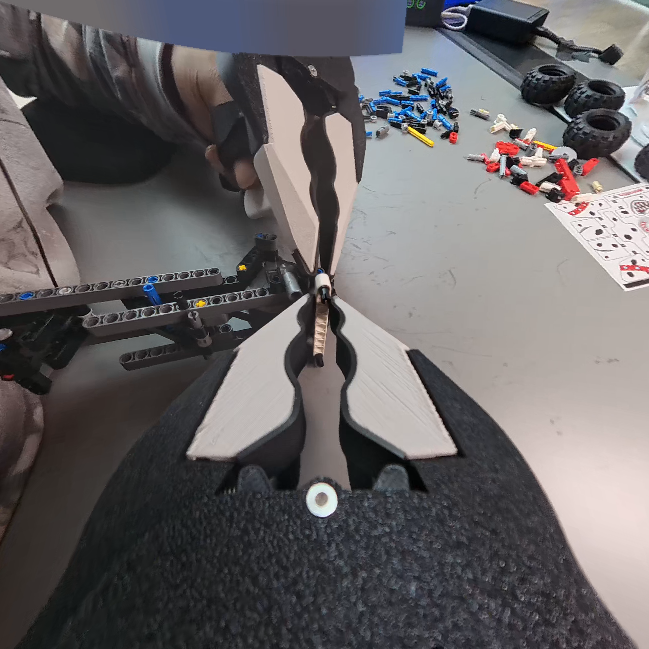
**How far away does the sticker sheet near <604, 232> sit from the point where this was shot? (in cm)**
Judging by eye, the sticker sheet near <604, 232> is 25.0 cm from the camera.

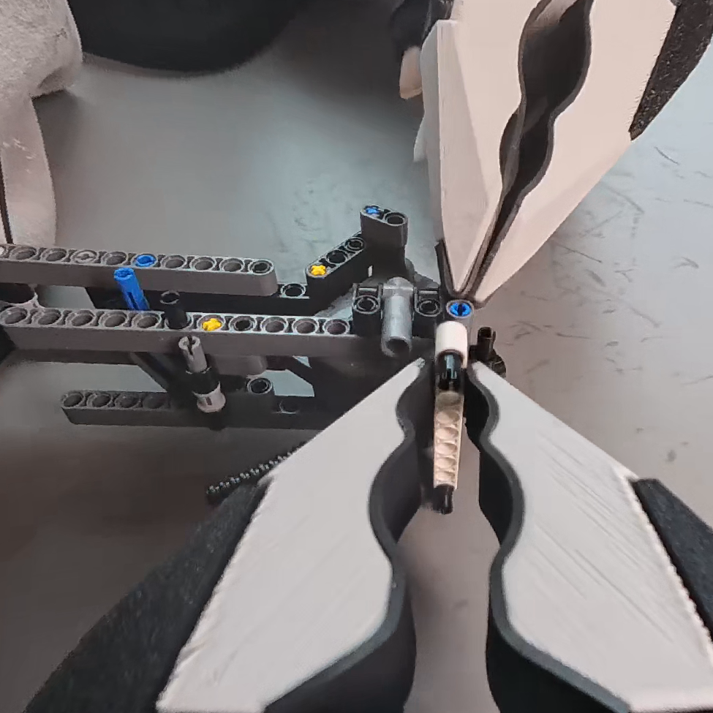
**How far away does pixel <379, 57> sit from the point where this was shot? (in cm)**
Judging by eye, pixel <379, 57> is 32.3 cm from the camera.

